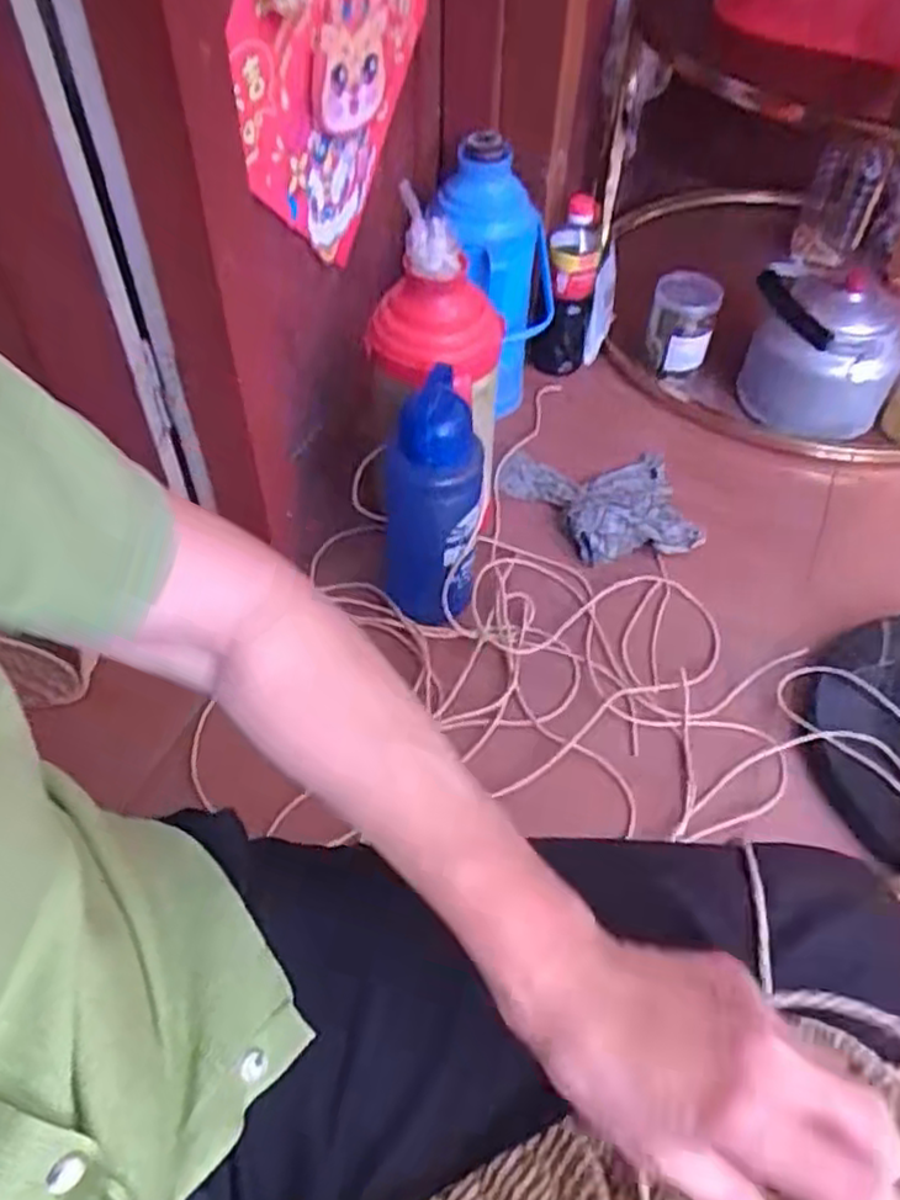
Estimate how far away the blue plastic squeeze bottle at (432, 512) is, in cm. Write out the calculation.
Endpoints: (434, 367), (432, 626)
Real span ≈ 29.4 cm
Span in pixels = √((434 − 432)² + (626 − 367)²) = 259 px
Focal length ≈ 830 px
Distance = focal length × real span ÷ span in pixels = 830 × 29.4 ÷ 259 = 94.2 cm
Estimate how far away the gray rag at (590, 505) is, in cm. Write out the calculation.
Endpoints: (500, 466), (703, 542)
Real span ≈ 30.6 cm
Span in pixels = √((703 − 500)² + (542 − 466)²) = 217 px
Distance = focal length × real span ÷ span in pixels = 830 × 30.6 ÷ 217 = 117.0 cm
